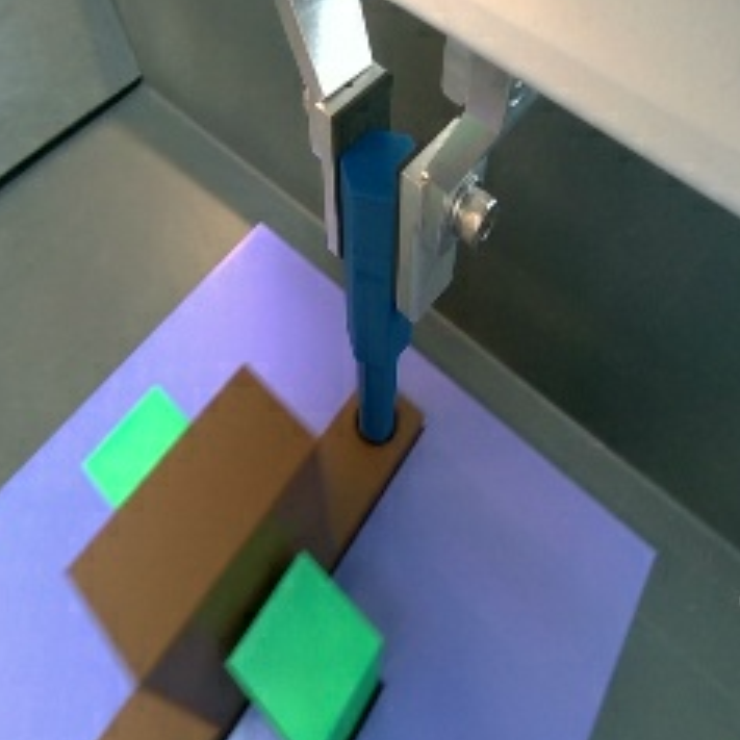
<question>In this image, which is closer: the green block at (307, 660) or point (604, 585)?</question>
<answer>green block at (307, 660)</answer>
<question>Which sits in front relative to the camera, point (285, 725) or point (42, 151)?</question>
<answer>point (285, 725)</answer>
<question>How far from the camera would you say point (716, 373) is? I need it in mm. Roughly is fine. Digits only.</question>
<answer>229</answer>
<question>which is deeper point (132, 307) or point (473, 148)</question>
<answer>point (132, 307)</answer>
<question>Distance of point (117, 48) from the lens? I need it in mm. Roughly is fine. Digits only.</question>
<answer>412</answer>
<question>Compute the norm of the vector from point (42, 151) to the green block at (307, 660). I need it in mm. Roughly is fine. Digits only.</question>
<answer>402</answer>
